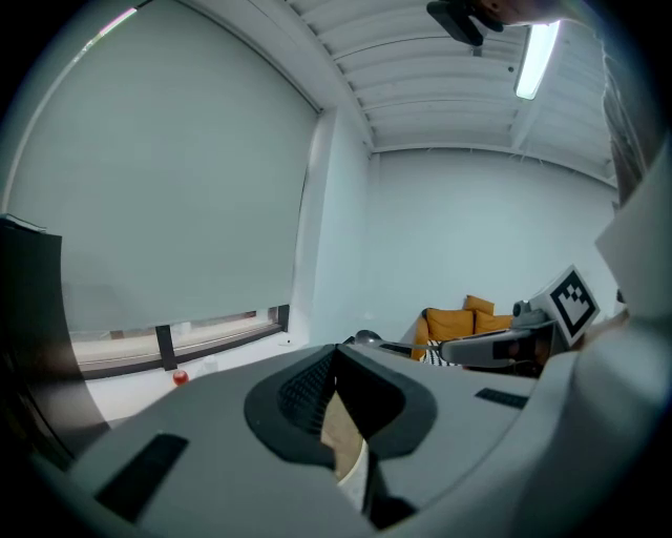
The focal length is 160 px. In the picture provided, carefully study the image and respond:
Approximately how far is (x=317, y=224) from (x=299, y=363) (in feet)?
3.850

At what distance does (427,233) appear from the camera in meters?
1.678

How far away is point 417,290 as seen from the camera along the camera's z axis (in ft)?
5.639

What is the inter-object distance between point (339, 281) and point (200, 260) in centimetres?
112.8

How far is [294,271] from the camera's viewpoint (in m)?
1.250

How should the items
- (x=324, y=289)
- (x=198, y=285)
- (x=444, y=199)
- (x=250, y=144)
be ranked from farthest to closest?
(x=444, y=199) > (x=324, y=289) > (x=250, y=144) > (x=198, y=285)

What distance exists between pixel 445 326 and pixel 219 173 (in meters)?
2.152

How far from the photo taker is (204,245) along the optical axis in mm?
645

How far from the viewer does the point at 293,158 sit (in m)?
1.057

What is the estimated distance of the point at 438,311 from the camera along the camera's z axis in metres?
1.509

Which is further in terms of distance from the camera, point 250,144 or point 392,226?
point 392,226

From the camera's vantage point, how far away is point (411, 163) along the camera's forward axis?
1.739 meters

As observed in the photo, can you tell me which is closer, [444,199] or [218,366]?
[218,366]

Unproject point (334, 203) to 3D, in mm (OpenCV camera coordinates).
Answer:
(-17, -562, 1281)

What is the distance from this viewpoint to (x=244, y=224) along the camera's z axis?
825mm

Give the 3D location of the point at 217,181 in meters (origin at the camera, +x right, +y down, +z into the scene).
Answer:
(-0.608, -0.456, 0.642)

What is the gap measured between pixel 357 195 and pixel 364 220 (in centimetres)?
34.6
